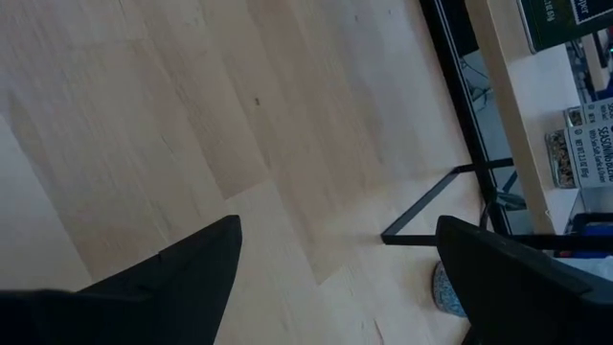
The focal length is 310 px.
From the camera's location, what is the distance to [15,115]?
0.519ft

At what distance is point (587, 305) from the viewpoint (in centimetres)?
5.4

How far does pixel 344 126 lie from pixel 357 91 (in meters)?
0.049

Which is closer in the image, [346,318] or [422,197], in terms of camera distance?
[346,318]

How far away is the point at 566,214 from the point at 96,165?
31.3cm

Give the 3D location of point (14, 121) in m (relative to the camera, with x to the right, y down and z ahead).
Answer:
(-0.151, -0.027, 0.158)

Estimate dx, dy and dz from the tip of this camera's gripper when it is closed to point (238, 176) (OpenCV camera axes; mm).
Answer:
(-63, -17, 121)

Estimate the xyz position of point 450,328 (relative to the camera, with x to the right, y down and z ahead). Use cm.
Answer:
(17.2, 18.7, 37.2)

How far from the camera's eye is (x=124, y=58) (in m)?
0.193

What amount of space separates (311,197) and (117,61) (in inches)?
6.74

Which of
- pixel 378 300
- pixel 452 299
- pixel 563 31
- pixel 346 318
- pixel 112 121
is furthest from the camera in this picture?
pixel 452 299

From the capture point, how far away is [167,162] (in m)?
0.200

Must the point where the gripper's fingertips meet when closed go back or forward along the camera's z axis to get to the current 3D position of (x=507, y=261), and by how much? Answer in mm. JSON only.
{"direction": "back", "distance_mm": 37}

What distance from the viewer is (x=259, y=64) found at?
10.07 inches

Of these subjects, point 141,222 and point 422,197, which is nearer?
point 141,222

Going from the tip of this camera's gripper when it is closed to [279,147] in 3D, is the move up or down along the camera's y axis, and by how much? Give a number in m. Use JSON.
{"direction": "up", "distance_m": 0.041}

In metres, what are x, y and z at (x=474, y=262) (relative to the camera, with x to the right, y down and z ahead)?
(0.045, 0.024, 0.084)

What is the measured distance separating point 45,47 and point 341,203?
0.235m

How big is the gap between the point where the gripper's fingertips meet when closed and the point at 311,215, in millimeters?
159

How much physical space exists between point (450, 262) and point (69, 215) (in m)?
0.187

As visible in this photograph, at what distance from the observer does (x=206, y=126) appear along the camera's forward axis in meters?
0.220

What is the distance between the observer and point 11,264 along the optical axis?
149 mm

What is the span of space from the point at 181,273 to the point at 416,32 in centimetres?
45.4

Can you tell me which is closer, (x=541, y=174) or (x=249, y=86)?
(x=541, y=174)

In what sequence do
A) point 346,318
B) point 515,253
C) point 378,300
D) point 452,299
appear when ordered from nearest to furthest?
point 515,253 < point 346,318 < point 378,300 < point 452,299

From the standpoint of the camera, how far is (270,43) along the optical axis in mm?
267

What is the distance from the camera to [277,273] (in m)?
0.238
